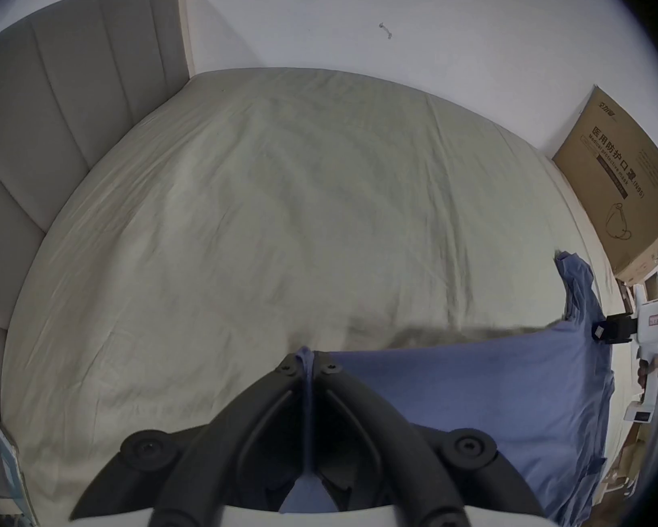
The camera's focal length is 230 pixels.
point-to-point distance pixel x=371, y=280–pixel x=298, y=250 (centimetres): 6.8
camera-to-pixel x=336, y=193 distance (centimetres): 24.0
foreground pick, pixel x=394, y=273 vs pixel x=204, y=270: pixel x=204, y=270
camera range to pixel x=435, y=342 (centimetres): 17.7
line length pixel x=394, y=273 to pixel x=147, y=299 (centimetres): 21.8
